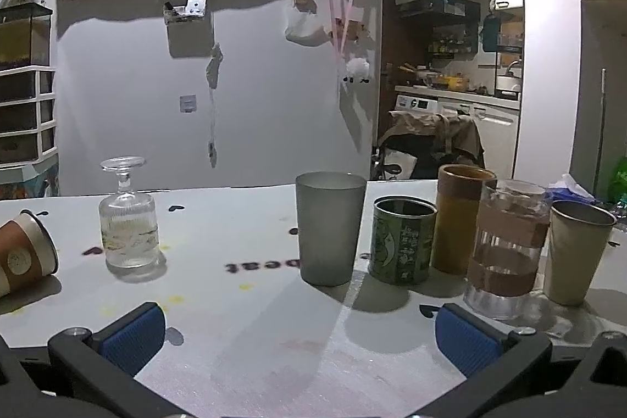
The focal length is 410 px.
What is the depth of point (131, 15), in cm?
114.7
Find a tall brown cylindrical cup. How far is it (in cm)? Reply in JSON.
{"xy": [461, 183], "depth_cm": 43.6}
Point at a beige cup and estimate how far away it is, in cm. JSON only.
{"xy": [580, 230], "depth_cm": 35.2}
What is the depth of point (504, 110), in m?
2.139
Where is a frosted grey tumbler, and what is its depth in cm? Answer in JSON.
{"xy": [329, 200], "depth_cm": 40.5}
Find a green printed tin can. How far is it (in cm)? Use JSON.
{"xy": [403, 227], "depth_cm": 42.5}
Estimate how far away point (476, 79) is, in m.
2.954
